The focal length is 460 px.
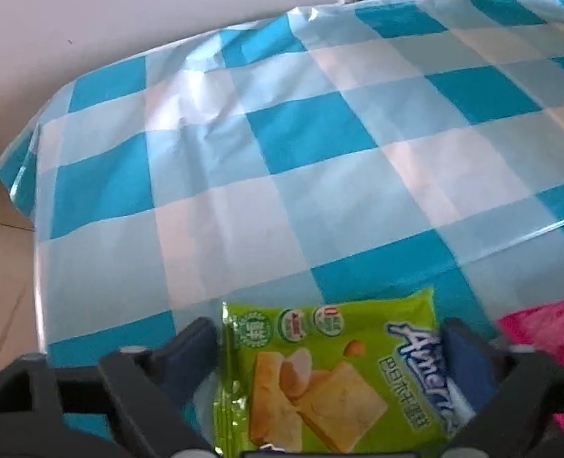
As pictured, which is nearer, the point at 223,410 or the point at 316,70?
the point at 223,410

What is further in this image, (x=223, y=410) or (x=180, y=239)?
(x=180, y=239)

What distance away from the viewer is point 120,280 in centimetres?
18.7

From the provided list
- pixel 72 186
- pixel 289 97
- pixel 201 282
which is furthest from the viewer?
pixel 289 97

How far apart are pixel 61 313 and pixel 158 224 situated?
0.059m

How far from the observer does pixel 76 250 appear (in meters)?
0.200

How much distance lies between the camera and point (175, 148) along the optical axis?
236 mm

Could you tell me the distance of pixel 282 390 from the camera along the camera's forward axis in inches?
5.26

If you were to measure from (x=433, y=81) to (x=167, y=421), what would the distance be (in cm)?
25.2

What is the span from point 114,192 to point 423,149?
156 mm

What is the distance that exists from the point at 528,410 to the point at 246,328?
0.325 ft

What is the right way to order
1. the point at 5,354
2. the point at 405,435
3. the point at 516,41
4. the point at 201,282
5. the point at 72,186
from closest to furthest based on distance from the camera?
1. the point at 405,435
2. the point at 201,282
3. the point at 72,186
4. the point at 516,41
5. the point at 5,354

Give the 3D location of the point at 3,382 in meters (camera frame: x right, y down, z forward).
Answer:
(-0.061, 0.033, 0.082)

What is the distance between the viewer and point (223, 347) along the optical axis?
0.145 m

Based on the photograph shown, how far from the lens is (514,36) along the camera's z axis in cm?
30.5

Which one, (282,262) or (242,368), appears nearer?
(242,368)

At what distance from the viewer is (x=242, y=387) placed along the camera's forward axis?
0.135m

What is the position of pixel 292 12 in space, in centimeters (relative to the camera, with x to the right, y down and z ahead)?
(0.5, -16.5, 32.6)

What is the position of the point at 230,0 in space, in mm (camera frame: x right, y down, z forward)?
(-46, -186, 344)

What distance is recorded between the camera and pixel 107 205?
8.47 inches

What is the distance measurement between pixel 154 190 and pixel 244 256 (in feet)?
0.204

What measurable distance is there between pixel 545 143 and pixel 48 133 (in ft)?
0.979

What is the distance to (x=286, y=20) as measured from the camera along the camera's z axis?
0.322 meters
